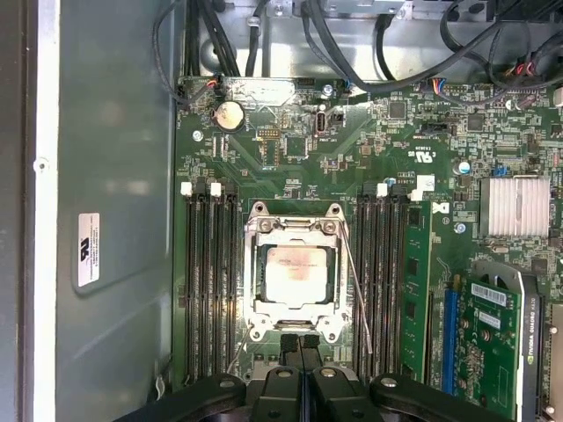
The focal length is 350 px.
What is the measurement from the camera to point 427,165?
25.4cm

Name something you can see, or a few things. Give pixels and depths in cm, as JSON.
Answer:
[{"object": "socket", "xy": [259, 327], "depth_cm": 25.3}]

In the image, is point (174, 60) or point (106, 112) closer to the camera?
point (106, 112)

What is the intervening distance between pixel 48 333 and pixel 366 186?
19.2cm

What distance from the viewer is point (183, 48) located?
26.7 centimetres

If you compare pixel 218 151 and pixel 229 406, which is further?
pixel 218 151

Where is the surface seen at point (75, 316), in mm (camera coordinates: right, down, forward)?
(-82, 41, 139)

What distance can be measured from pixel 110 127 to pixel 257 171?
112mm

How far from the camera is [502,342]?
196 millimetres

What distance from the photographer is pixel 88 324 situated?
150 mm

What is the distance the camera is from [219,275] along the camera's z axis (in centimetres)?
25.4

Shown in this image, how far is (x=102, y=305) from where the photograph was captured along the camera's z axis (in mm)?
162

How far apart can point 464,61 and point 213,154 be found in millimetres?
203

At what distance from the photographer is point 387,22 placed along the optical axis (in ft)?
0.840

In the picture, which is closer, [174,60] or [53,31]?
[53,31]

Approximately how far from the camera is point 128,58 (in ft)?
0.587

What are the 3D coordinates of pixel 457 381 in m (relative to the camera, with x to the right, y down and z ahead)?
(0.124, 0.116, 0.240)

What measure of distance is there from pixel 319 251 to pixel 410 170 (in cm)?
8.9
